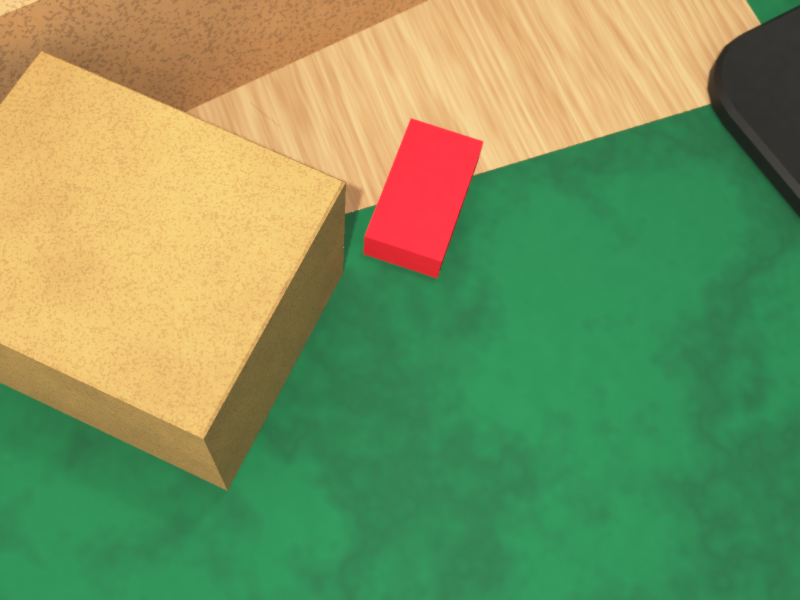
distance from camera to the point at <447, 198>, in cm? Format: JSON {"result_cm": 30.9}
what depth is the block near <422, 198> at
[cm] Format: JSON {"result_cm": 30.9}
Estimate the camera's range to the box near <155, 266>. [cm] Format: JSON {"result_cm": 24.1}
The point at <253, 151> — depth, in cm? Format: JSON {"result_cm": 25.6}
How do the point at <429, 189> and the point at <127, 199> compare, which is closer to the camera? Format: JSON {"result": "point at <127, 199>"}
Let me know the depth of the point at <206, 554>. [cm] Format: JSON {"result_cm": 27.3}
How far into the scene is the point at <175, 194>, counting from the camera, in cm? Format: JSON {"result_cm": 24.9}
